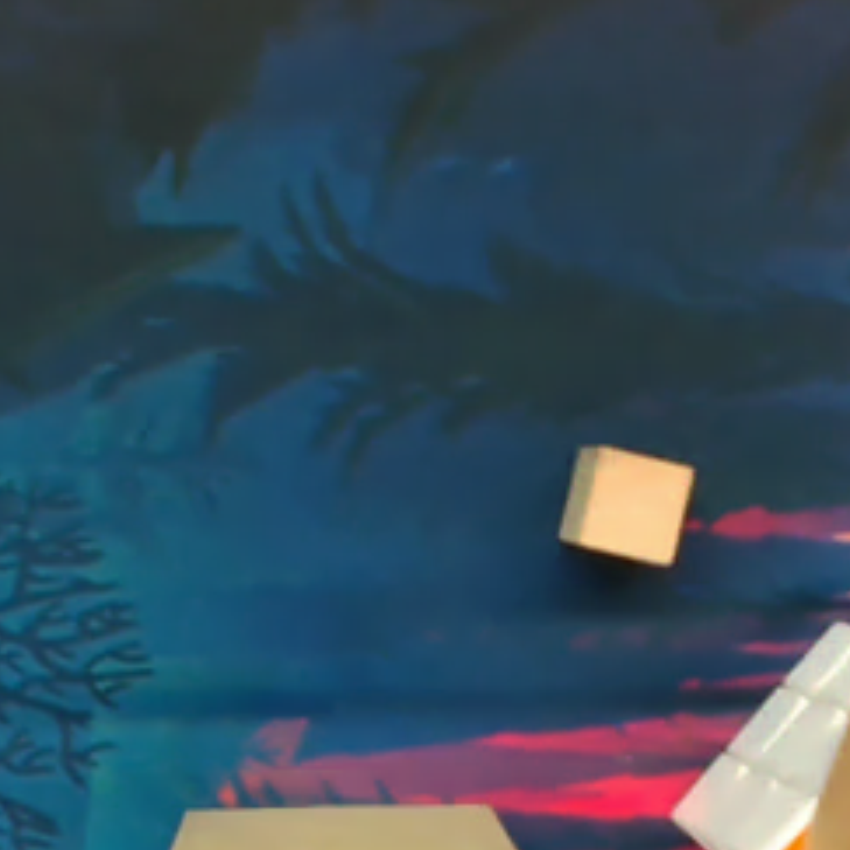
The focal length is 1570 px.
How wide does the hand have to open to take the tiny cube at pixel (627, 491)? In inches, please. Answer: about 0.9 inches
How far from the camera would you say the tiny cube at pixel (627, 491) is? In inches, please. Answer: about 12.4 inches
